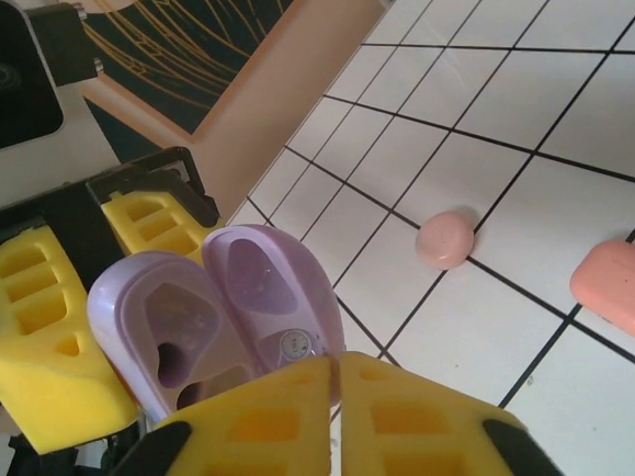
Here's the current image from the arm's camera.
### To grab the coral case at (625, 290), should the gripper move toward the left or right side of the image?
right

### If a pan meant to centre the pale pink case at (445, 240) went the right way but far too far, which edge of the view would the pale pink case at (445, 240) drift toward, right or left?
left

### Which side edge of the image is the pale pink case at (445, 240) close to, right or left?
right

